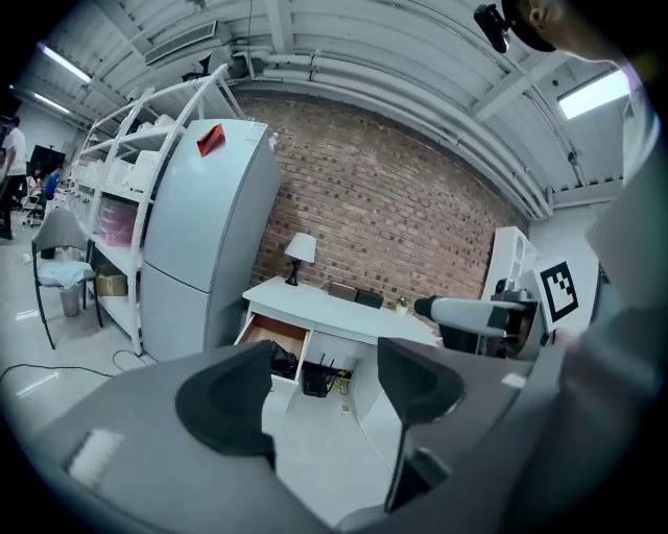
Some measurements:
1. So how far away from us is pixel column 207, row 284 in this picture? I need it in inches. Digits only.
23.9
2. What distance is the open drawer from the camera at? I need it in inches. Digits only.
29.9
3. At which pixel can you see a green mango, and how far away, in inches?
Not in this picture.
